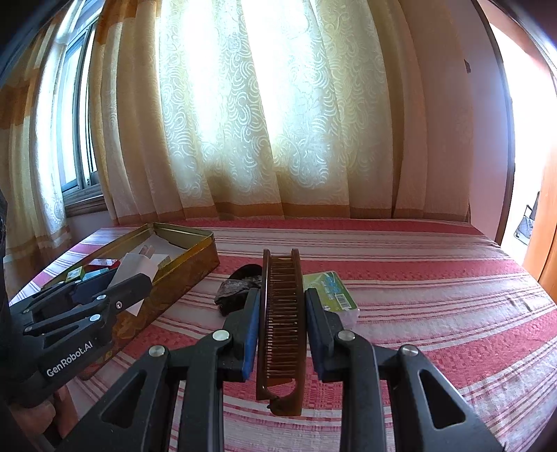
Depth to the brown plastic folding comb near column 282, row 323, please.
3.7 inches.
Depth to the black hair clip near column 240, row 285, please.
9.0 inches.
Depth to pixel column 414, row 97, please.
11.9 inches.
Depth to pixel column 331, row 249, please.
14.0 inches.
